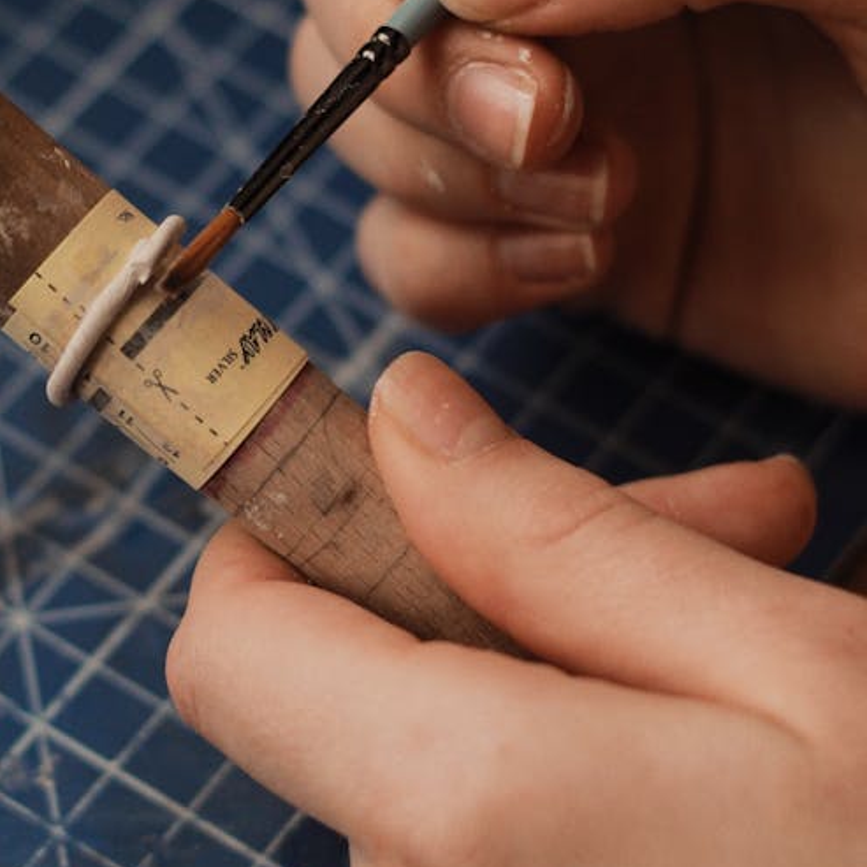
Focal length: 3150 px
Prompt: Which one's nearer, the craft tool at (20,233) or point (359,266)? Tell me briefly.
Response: The craft tool at (20,233).

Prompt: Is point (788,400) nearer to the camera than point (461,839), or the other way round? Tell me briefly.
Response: The closer one is point (461,839).

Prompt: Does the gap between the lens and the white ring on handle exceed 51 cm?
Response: No.

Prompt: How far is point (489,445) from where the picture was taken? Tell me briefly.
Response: 33.4 cm.

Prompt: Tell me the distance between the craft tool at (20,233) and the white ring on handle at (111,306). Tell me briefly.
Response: Roughly 1.2 cm.

